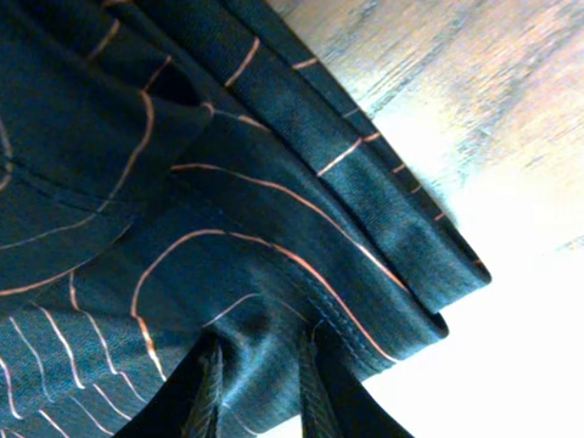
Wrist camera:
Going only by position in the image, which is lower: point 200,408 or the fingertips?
point 200,408
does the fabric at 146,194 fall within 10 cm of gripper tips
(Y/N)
Y
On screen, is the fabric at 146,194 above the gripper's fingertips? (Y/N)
Y
